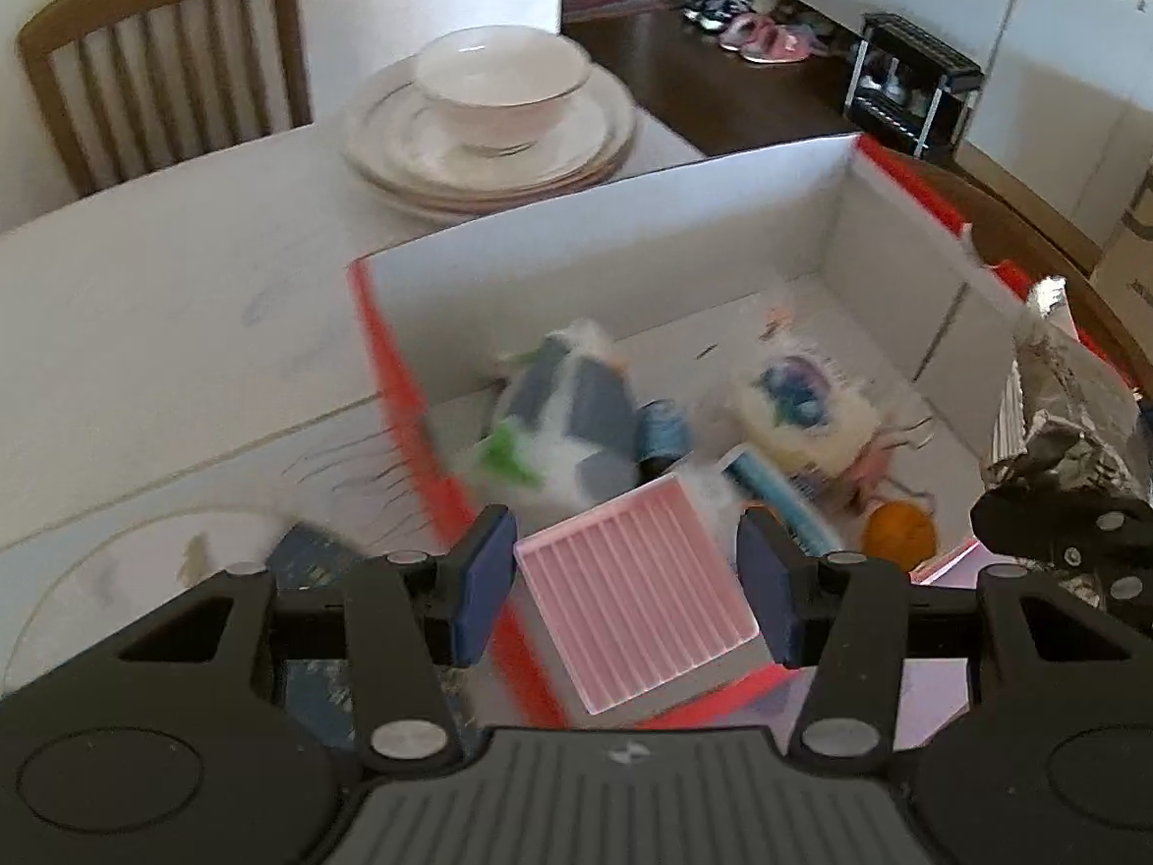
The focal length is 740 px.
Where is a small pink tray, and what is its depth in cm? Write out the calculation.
Position in the image: (636, 594)
Opposite edges: (549, 632), (718, 554)
Apparent span = sqrt((718 - 549)^2 + (632 - 554)^2) = 186 px
True span ≈ 4.0 cm
Distance = focal length * true span / apparent span = 740 * 4.0 / 186 = 15.9 cm
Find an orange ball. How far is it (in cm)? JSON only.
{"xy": [898, 532], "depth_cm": 30.7}
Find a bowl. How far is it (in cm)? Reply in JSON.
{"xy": [499, 84], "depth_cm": 42.8}
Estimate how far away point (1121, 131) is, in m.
1.46
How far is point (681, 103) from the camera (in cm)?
207.5
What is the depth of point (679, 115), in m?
2.03
